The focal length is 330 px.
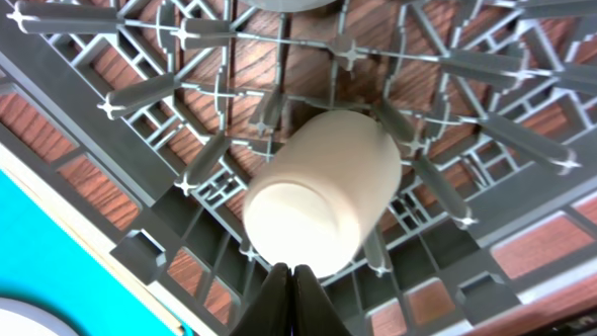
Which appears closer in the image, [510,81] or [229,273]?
[510,81]

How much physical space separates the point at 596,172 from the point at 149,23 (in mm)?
294

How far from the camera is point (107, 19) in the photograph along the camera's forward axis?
0.192 m

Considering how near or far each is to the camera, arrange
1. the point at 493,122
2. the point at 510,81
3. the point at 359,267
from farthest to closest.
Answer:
the point at 359,267 > the point at 493,122 > the point at 510,81

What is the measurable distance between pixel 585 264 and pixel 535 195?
0.188 feet

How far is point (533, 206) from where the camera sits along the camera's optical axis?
21.4 centimetres

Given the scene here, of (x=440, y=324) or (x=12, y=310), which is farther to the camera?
(x=12, y=310)

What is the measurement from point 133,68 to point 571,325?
43.4cm

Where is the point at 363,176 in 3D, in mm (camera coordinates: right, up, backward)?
(31, -4, -159)

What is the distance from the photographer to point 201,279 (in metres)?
0.222

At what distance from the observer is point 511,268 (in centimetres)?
19.6

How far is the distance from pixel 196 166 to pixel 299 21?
4.62 inches

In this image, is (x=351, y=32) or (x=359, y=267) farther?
(x=359, y=267)

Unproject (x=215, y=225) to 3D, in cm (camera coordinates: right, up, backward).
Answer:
(-6.7, -4.6, -26.2)

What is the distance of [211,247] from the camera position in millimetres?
245

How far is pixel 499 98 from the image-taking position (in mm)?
226

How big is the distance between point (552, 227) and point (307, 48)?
0.617 feet

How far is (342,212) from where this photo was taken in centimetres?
14.1

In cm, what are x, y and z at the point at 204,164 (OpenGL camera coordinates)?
(-5.4, 0.2, -18.7)

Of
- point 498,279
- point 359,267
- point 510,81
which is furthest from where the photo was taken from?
point 359,267

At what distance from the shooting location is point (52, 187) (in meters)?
0.163

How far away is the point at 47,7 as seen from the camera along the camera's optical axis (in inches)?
5.85
